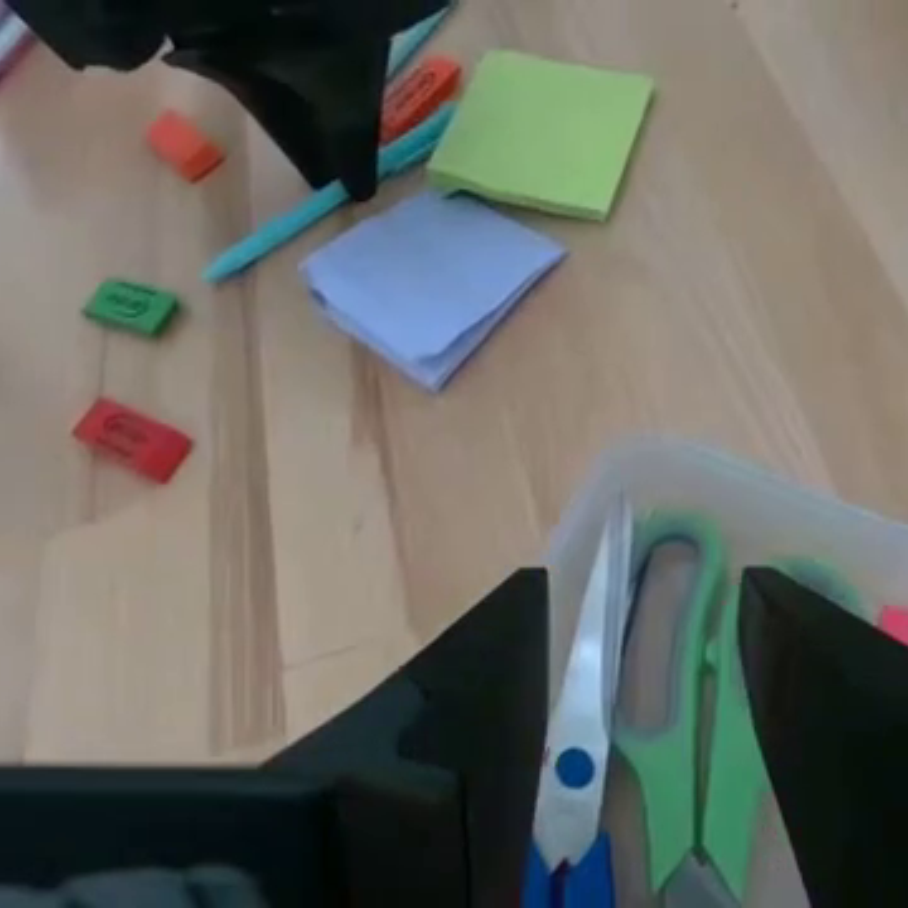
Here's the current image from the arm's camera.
Compared with the jaws, the teal pen seen at (412, 147) is off to the left.
The teal pen seen at (412, 147) lies at roughly 35.7cm from the camera.
Aligning the fingers with the teal pen seen at (412, 147), as seen in the wrist camera, takes a vertical move of 5.8cm up.
